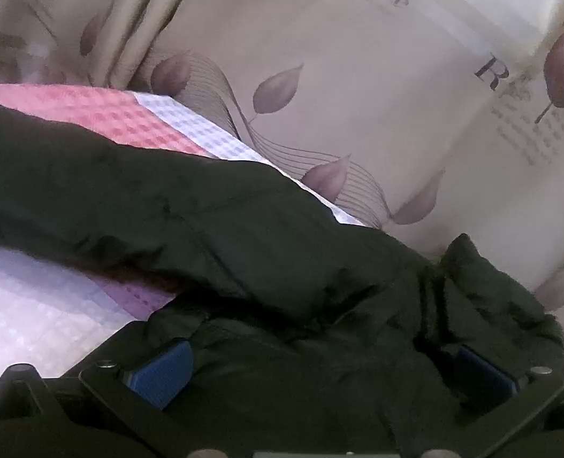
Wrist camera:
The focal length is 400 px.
Depth reading at the spot at pixel (245,32) (m)? -> 0.523m
Depth reading at the spot at pixel (179,39) (m)? -> 0.521m
Depth reading at the spot at pixel (149,447) (m)? -> 0.064m
